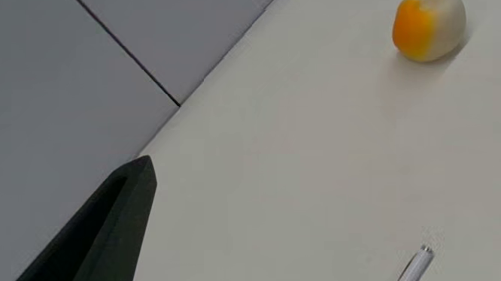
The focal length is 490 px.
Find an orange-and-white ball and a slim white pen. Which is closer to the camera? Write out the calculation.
Orange-and-white ball: pixel (432, 17), depth ≈ 39.4 cm
Slim white pen: pixel (422, 258), depth ≈ 33.9 cm
Comparison: 33.9 < 39.4
Closer: slim white pen
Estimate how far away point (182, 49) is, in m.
0.511
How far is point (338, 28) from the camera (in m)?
0.497
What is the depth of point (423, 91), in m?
0.416
